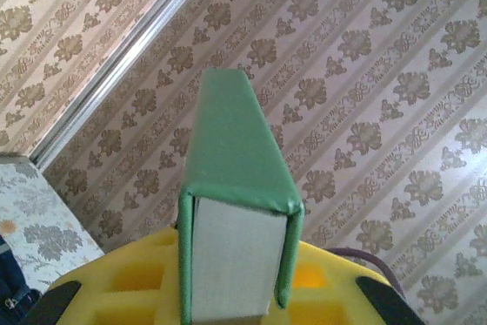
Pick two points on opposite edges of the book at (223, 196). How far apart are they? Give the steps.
True span ≈ 1.9 cm
Edge pixels: (180, 196), (299, 196)
Span in pixels = 299 − 180 = 119 px
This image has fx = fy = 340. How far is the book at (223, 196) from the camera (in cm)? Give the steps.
Depth = focal length × true span ÷ span in pixels = 340 × 1.9 ÷ 119 = 5.4 cm
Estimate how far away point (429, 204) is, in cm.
64.5
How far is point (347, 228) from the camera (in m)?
0.679
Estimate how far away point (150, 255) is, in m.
0.073
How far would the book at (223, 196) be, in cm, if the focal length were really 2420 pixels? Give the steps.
Depth = focal length × true span ÷ span in pixels = 2420 × 1.9 ÷ 119 = 38.6 cm
